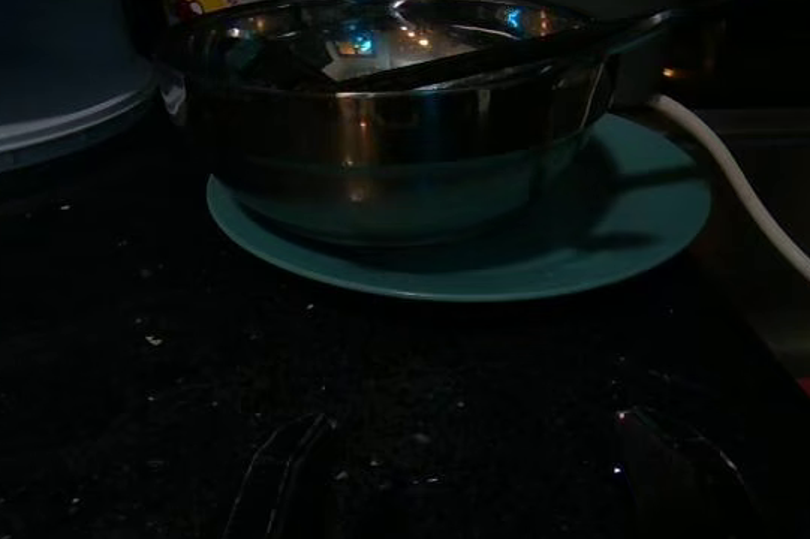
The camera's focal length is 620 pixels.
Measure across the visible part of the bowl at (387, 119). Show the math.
Physical size ≈ 13.9 cm
Opposite edges: (172, 119), (595, 119)
Apparent size = 595 - 172 = 423 px
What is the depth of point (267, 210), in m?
0.209
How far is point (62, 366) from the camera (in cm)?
19.1
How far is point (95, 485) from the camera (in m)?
0.153
